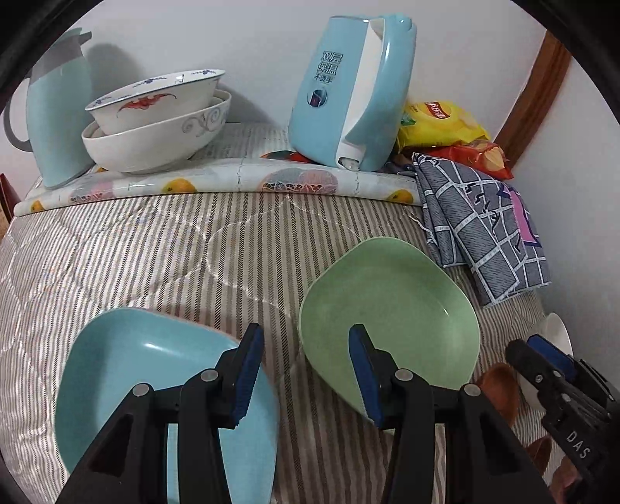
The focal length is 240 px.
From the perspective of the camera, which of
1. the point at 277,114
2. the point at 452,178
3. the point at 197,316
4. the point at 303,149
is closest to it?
the point at 197,316

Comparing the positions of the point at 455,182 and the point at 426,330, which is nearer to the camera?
the point at 426,330

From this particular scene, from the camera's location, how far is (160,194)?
21.2 centimetres

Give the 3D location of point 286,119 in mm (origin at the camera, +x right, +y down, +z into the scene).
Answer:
(-33, -251, 341)

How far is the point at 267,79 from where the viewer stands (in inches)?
10.85

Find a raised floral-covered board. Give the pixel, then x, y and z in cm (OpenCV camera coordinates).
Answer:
[232,180], at (-7.3, -8.8, 21.4)

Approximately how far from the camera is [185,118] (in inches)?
6.49

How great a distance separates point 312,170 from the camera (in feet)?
0.75

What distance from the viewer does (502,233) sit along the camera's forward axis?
24.7cm

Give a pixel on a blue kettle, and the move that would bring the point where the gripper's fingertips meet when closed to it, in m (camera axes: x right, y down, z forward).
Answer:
(348, 97), offset (0.044, -0.213, 0.065)

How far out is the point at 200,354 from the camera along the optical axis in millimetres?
134

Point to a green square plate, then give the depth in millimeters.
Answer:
[395, 310], 187 millimeters

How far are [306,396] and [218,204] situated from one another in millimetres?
190

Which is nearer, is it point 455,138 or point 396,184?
point 396,184

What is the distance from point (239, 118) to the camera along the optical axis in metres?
0.33

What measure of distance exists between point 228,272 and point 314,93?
21.5 centimetres

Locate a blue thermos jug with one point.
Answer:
(58, 108)

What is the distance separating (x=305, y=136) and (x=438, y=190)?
167mm

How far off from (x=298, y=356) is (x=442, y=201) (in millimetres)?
212

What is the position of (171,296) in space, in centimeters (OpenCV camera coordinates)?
(-10.5, 2.1, 16.3)

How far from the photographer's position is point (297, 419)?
0.447ft

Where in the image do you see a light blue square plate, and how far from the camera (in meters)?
(135, 368), 0.121 meters
